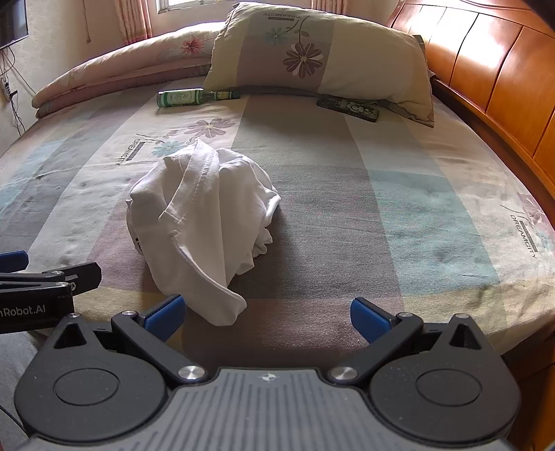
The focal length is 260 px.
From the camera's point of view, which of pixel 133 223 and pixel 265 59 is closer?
pixel 133 223

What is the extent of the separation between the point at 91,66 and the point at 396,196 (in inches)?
50.29

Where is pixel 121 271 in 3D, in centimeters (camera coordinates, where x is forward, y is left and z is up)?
(29.3, 19.0, -4.3)

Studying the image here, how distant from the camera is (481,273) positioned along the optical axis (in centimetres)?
26.7

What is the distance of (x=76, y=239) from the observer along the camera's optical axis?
329 mm

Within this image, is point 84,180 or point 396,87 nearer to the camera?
point 84,180

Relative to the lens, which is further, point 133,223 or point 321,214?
point 321,214

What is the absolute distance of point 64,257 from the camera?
0.307m

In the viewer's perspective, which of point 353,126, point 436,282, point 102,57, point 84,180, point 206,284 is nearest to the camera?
point 206,284

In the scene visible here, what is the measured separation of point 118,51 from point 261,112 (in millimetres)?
812

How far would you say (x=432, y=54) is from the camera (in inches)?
29.77

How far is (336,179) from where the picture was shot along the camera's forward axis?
15.65 inches

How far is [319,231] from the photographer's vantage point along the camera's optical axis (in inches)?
12.95

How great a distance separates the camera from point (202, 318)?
0.258 metres

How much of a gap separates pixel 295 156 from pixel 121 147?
1.309 ft

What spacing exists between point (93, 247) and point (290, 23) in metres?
0.735

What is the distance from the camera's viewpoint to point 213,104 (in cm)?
62.3

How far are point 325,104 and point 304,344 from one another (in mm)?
588

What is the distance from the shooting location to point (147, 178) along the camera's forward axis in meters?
0.235

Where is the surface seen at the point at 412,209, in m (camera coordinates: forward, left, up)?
(0.352, -0.222, 0.046)

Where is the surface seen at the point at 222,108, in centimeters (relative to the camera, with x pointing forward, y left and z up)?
(60.2, 11.8, 33.6)

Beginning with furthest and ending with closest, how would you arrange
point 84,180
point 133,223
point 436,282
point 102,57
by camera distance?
1. point 102,57
2. point 84,180
3. point 436,282
4. point 133,223

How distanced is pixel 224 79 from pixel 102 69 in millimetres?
669
